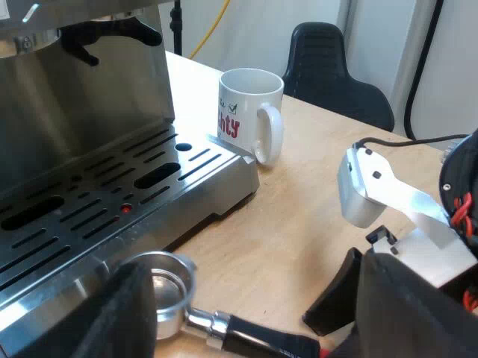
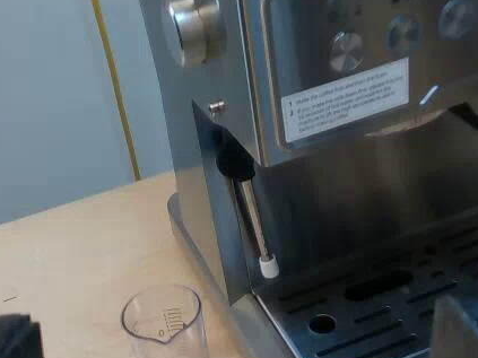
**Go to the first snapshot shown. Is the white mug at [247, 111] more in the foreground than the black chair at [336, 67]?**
yes

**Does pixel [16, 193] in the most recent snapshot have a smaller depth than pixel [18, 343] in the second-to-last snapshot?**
no

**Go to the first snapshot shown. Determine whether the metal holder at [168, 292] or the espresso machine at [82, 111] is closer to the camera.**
the metal holder

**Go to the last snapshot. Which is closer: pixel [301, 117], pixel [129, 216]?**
pixel [301, 117]

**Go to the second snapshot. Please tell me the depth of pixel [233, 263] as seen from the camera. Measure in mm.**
508 mm

